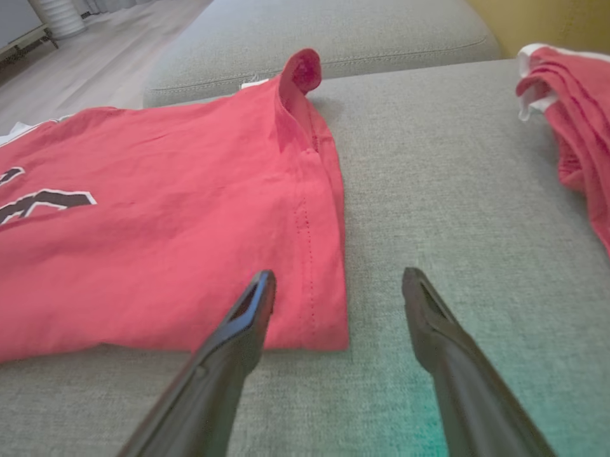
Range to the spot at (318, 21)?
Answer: Its depth is about 48 centimeters.
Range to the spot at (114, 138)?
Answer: Its depth is about 26 centimeters.
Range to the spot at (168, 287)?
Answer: Its depth is about 13 centimeters.
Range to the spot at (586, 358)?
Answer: Its depth is about 9 centimeters.
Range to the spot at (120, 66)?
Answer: Its depth is about 181 centimeters.
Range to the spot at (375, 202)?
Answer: Its depth is about 16 centimeters.
